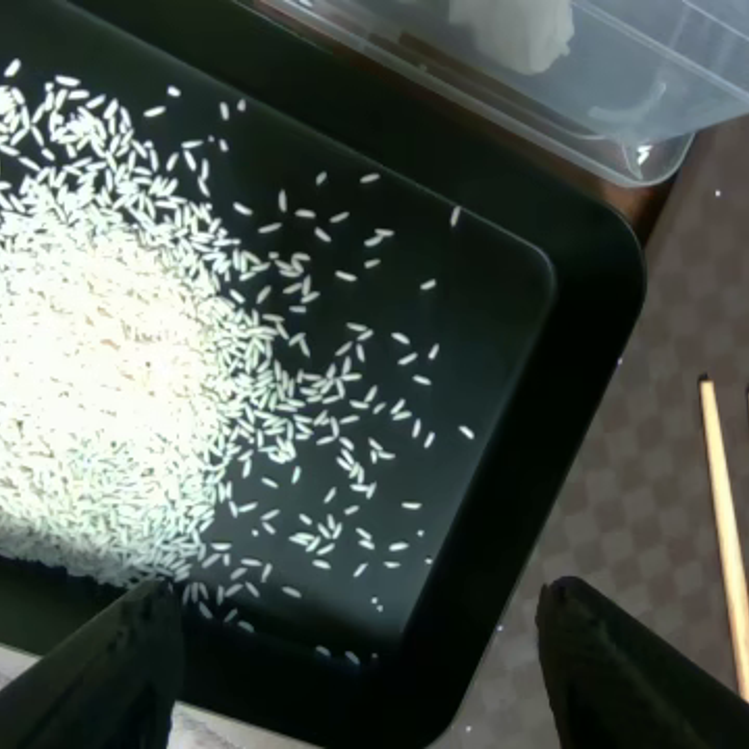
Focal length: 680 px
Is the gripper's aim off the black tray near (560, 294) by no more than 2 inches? nope
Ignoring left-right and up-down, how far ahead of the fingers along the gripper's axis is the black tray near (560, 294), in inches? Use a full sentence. The forward distance from the fingertips along the tool axis to the black tray near (560, 294) is 6.3 inches.
